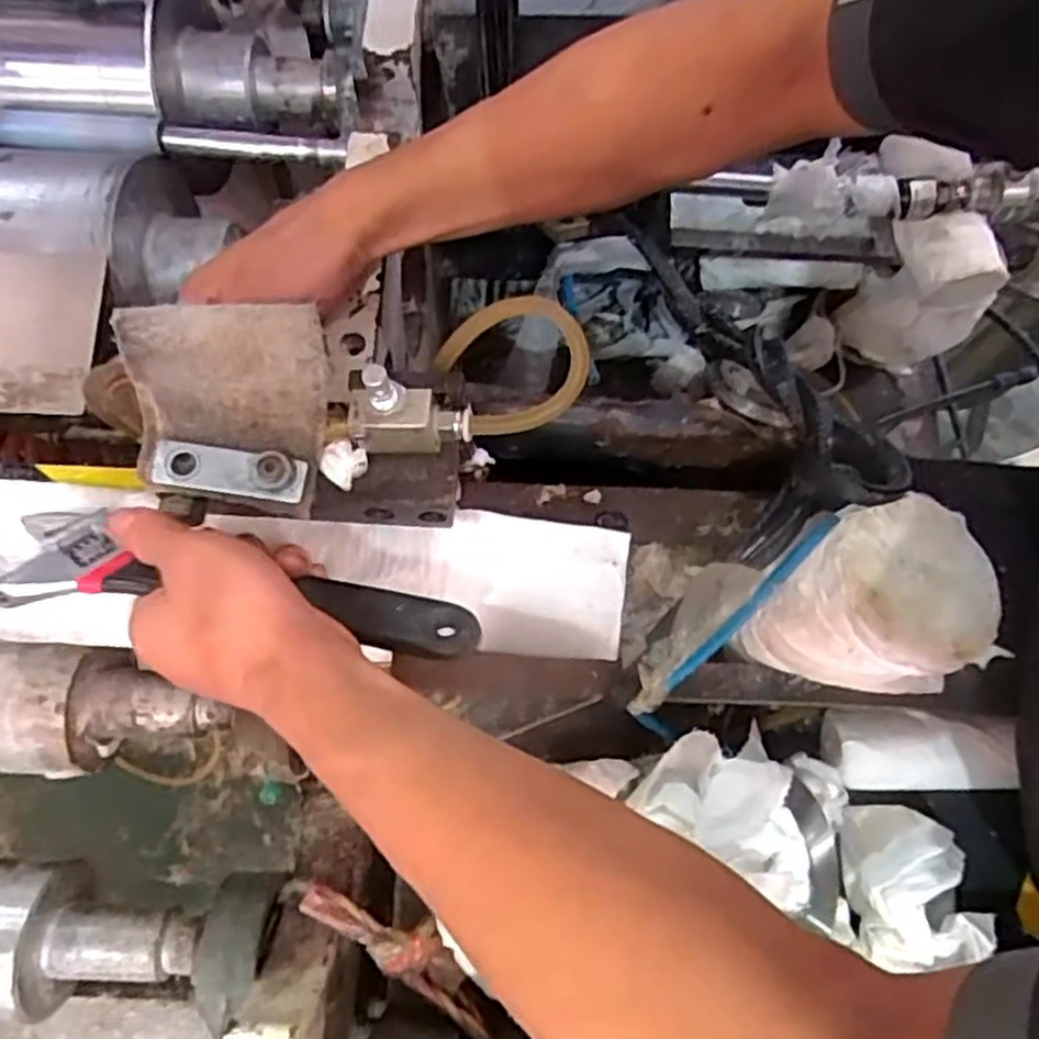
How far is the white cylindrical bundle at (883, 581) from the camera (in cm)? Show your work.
Opposite edges: (735, 639), (997, 638)
Actual size ≈ 12.2 cm
Apparent size = √((997 - 735)² + (639 - 638)²) = 262 px
Focal length ≈ 800 px
Depth = focal length × actual size / apparent size = 800 × 12.2 / 262 = 37.3 cm
